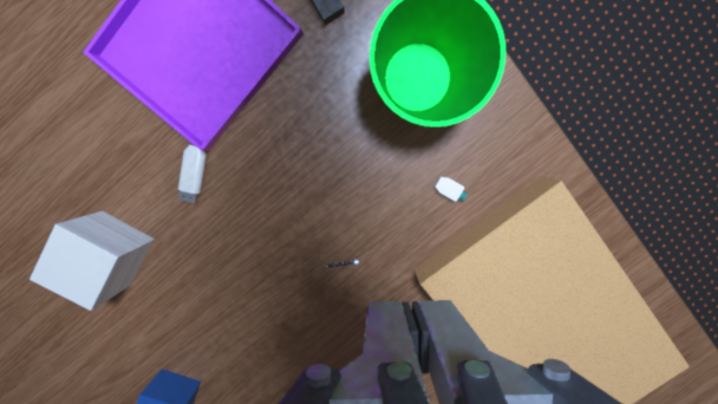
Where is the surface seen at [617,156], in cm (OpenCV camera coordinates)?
(75.2, -13.2, 101.9)

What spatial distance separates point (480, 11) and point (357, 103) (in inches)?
4.70

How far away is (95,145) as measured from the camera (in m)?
0.31

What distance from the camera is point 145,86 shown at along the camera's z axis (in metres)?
0.30

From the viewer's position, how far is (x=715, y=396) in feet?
1.15

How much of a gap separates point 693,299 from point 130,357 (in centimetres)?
148.2

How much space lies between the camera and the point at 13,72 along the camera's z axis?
30.0 centimetres

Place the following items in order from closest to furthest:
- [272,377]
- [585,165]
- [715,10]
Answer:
[585,165] → [272,377] → [715,10]

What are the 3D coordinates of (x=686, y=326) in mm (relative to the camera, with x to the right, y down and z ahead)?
(317, 120, 339)

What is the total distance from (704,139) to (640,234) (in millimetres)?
319

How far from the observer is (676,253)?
1.07m

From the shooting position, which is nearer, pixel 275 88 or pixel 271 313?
pixel 275 88

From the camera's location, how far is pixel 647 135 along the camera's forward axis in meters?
1.01

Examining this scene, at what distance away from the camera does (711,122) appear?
1.00m

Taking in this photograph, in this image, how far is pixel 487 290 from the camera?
29.6cm

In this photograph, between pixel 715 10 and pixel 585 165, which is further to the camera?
pixel 715 10

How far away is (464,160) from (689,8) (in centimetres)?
113.8

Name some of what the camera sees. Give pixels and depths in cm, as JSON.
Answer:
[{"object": "cup", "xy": [437, 54], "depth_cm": 29.2}, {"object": "block", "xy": [326, 2], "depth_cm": 27.5}, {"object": "cube", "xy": [91, 259], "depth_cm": 27.5}, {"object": "box", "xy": [553, 294], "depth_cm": 29.6}, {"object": "bolt", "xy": [343, 264], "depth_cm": 32.4}, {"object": "tray", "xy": [194, 52], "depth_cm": 29.4}]
